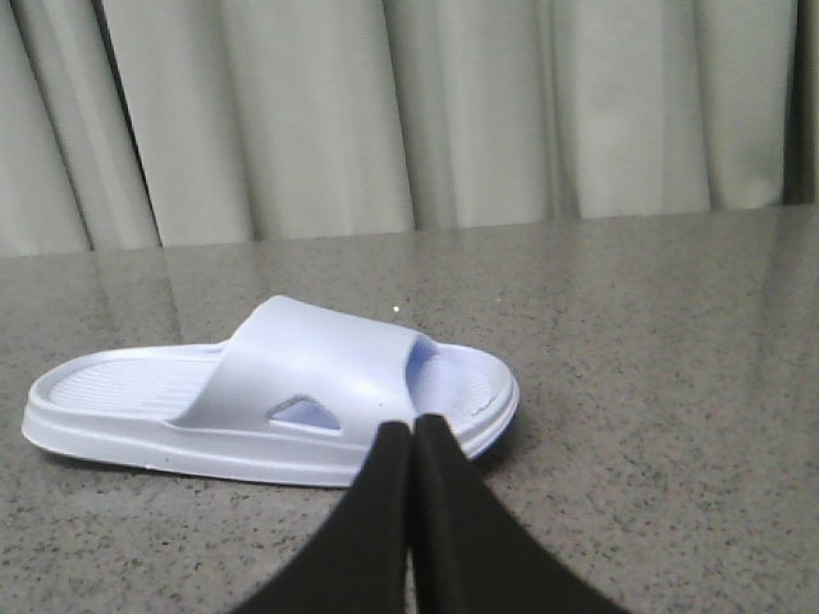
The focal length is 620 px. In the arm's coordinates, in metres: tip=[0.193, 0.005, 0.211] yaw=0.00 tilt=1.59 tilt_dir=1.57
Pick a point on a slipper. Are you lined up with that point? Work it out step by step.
Slipper: at (257, 385)
Where the gripper would land if lowered vertically: below the image
Gap right in the image ≈ -0.069 m
Gap up in the image ≈ 0.134 m
Image right, in the arm's axes = (cos(yaw), sin(yaw)) = (cos(0.00), sin(0.00)) = (1.000, 0.000)
Image up, in the arm's axes = (-sin(yaw), cos(yaw)) = (0.000, 1.000)
Move = gap right × image right + gap up × image up = -0.069 × (1.000, 0.000) + 0.134 × (0.000, 1.000) = (-0.069, 0.134) m
Target = tip + move = (0.193, 0.005) + (-0.069, 0.134) = (0.124, 0.139) m
Distance to move = √((-0.069)² + 0.134²) = 0.151 m
Lined up (within 0.02 m)? 0.151 ≥ 0.02, so no
